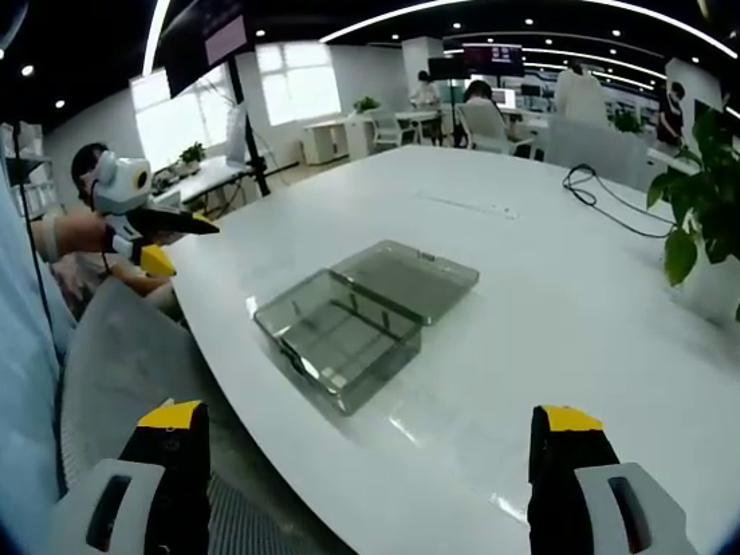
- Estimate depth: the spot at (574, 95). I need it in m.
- ~1.34 meters
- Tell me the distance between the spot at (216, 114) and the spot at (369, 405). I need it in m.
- ~5.11 meters
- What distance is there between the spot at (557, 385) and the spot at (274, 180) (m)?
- ~4.57 meters
